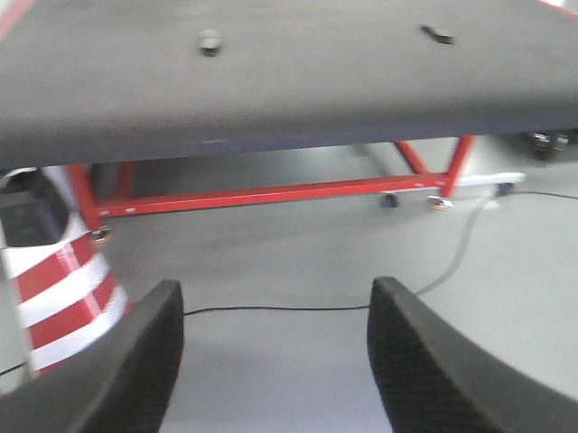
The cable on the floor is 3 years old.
Now determine: the grey floor at 272,253 or the spot at 272,91, which is farther from the camera?
Answer: the grey floor
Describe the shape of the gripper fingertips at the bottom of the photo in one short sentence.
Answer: They are blunt, with rounded tips.
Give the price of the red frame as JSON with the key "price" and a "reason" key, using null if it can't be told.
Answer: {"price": null, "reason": "The price can't be told from the photo."}
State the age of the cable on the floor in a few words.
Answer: 3 years
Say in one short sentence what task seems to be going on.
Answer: The gripper may be about to pick up one of the small items on the grey surface, though it isn't holding anything yet.
